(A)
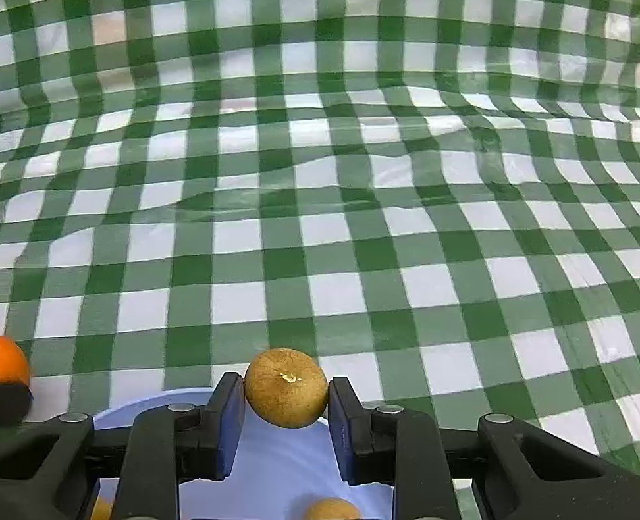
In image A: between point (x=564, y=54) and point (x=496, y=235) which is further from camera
point (x=564, y=54)
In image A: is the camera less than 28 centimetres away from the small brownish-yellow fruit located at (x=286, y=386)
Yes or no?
Yes.
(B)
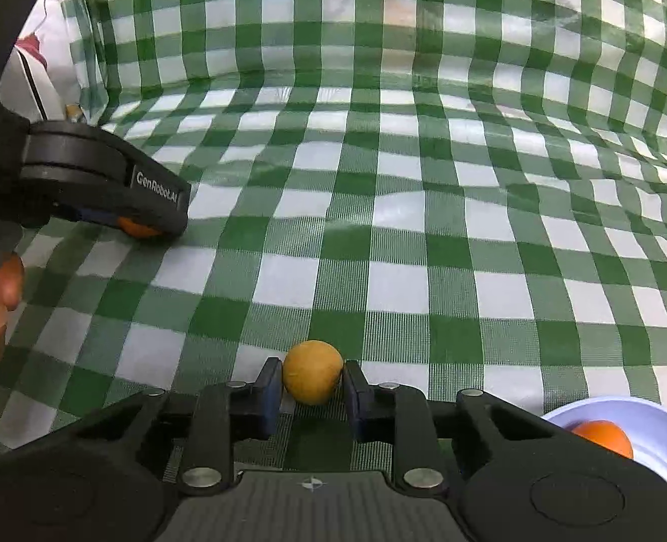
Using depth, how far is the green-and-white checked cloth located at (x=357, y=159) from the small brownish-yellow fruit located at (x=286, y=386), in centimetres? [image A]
29.1
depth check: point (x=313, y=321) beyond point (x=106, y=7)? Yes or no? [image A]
No.
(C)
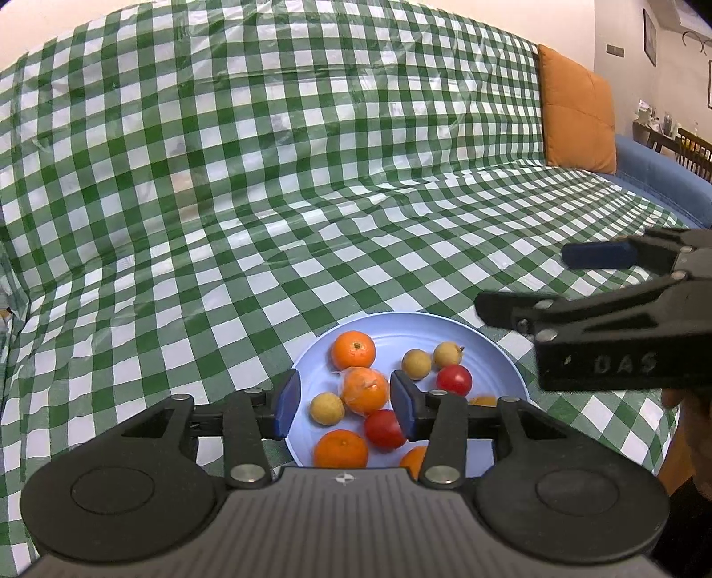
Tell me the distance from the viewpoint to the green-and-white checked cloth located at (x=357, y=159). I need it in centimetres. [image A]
39.9
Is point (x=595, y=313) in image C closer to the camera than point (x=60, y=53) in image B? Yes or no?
Yes.
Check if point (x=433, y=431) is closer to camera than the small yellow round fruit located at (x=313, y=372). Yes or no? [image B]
Yes.
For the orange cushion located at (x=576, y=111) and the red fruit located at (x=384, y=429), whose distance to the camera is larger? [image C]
orange cushion
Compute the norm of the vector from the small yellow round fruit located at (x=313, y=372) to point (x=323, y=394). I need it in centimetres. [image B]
1.0
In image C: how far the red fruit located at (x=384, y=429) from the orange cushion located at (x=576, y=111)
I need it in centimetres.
114.9
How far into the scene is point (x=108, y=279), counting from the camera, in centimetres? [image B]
19.7
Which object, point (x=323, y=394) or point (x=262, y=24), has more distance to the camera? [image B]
point (x=262, y=24)
